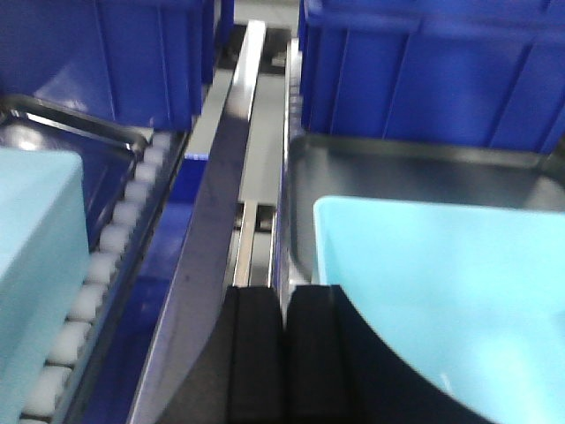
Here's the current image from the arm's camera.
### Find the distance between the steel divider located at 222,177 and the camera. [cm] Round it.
48cm.

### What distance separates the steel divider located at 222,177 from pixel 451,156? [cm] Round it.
They're about 29cm apart.

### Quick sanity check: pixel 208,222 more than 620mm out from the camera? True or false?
False.

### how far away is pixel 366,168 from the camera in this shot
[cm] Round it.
That's 52cm.

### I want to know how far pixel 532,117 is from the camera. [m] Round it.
I'd say 0.53m.

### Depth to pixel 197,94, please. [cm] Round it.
Somewhere near 54cm.

